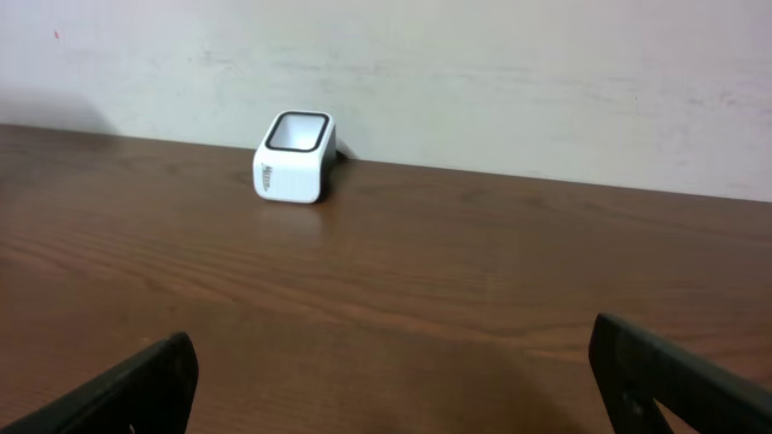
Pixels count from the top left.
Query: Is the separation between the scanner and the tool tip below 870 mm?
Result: yep
